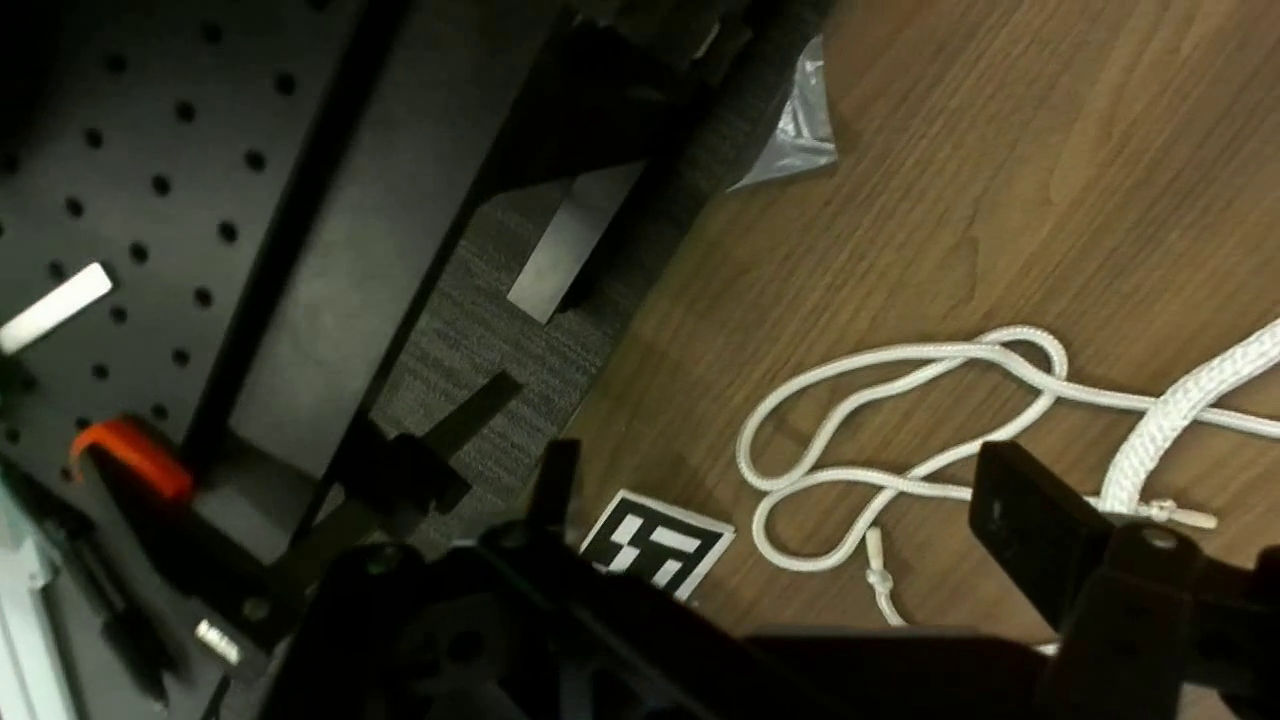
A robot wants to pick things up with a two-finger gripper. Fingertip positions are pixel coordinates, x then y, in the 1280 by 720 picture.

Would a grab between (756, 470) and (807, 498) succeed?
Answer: No

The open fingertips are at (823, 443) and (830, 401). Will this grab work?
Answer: No

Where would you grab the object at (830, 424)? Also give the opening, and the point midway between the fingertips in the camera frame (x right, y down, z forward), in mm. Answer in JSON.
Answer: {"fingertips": [[791, 422], [842, 453]], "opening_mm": 28, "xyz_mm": [81, 35, 342]}

